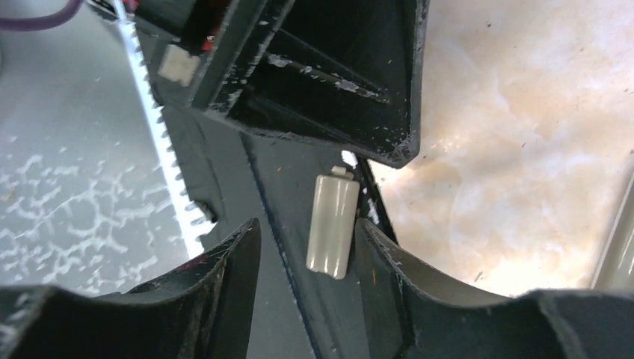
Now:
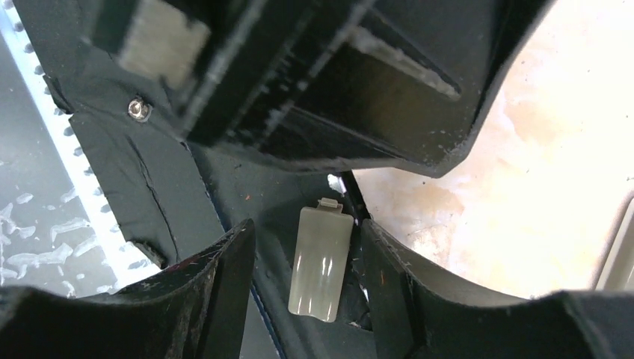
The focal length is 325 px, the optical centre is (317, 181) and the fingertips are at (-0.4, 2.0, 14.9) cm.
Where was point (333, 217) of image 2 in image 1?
[343, 183]
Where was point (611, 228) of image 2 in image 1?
[613, 202]
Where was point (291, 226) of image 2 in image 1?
[310, 190]
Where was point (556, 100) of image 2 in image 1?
[549, 78]
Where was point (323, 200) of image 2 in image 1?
[334, 168]
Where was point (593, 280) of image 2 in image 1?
[597, 254]
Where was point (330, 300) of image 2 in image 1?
[340, 259]
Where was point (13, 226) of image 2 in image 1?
[120, 188]
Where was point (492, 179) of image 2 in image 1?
[487, 153]
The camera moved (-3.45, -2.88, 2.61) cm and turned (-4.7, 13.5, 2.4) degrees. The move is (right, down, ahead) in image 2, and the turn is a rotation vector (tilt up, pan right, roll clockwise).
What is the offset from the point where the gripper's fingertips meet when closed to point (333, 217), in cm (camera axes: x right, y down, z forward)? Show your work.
Same point in image 1: (343, 183)
Lens distortion: small
Without the rotation = (343, 183) rotated by (4.7, -13.5, -2.4) degrees = (265, 157)
Parallax in x = 265 − 333 = -68 px
Pixels from centre = 265 − 317 = -52 px
Depth = (focal length × move right − pixels from centre × move ahead) / parallax = (325 × (-3.45) − (-52) × 2.61) / (-68) = (-1121.25 − (-135.72)) / (-68) = -985.53 / (-68) = 14.5 cm
Right of the camera = (x − centre x) × depth / focal length = (333 − 317) × 14.5 / 325 = 0.7 cm
Down from the camera = (y − centre y) × depth / focal length = (217 − 181) × 14.5 / 325 = 1.6 cm
Offset = (right, down, depth) − fingertips = (0.7, 1.6, 14.5) − (-0.4, 2.0, 14.9) = (1.1, -0.4, -0.4) cm
Would closing now pinch that exact spot? yes
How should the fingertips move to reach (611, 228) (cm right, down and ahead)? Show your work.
Same point in image 1: (613, 202)
Lens distortion: small
Without the rotation = (613, 202) rotated by (4.7, -13.5, -2.4) degrees = (496, 165)
Parallax in x = 496 − 611 = -115 px
Pixels from centre = 496 − 317 = 179 px
Depth = (focal length × move right − pixels from centre × move ahead) / parallax = (325 × (-3.45) − 179 × 2.61) / (-115) = (-1121.25 − 467.19) / (-115) = -1588.44 / (-115) = 13.8 cm
Right of the camera ≈ 12.7 cm
Down from the camera ≈ 2.0 cm
Offset = (right, down, depth) − fingertips = (12.7, 2.0, 13.8) − (-0.4, 2.0, 14.9) = (13.1, 0.0, -1.1) cm
Would closing now pinch that exact spot? no
